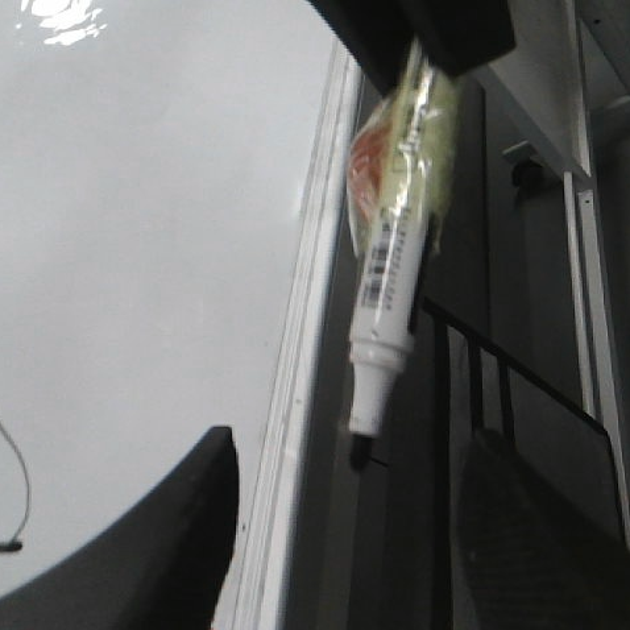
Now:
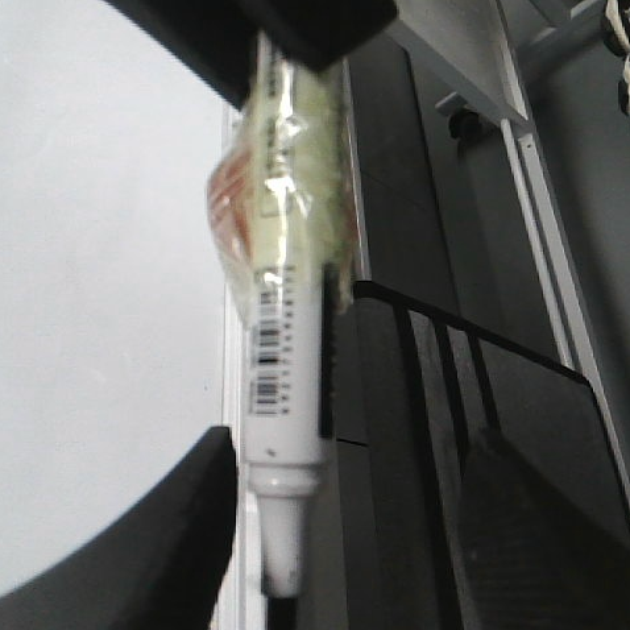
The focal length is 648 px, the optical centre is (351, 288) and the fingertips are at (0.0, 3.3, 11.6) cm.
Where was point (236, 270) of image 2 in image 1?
[364, 209]
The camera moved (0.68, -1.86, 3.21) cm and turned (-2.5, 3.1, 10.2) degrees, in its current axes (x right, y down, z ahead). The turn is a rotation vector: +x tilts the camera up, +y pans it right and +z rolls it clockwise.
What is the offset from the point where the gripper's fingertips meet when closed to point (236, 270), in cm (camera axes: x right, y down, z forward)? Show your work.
In image 1: (364, 209)
Lens distortion: small
Without the rotation = (364, 209) rotated by (2.5, -3.1, -10.2) degrees = (312, 182)
Parallax in y = 182 - 270 = -88 px
Pixels from centre = 182 - 288 = -106 px
Depth = (focal length * move down - pixels from centre * move ahead) / parallax = (648 * (-1.86) - (-106) * 3.21) / (-88) = (-1205.28 - (-340.26)) / (-88) = -865.02 / (-88) = 9.8 cm
Right of the camera = (x - centre x) * depth / focal length = (236 - 351) * 9.8 / 648 = -1.7 cm
Down from the camera = (y - centre y) * depth / focal length = (270 - 288) * 9.8 / 648 = -0.3 cm
From the fingertips = (right, down, depth) - fingertips = (-1.7, -0.3, 9.8) - (0.0, 3.3, 11.6) = (-1.7, -3.6, -1.8) cm
Is that point where the fingertips would close? no
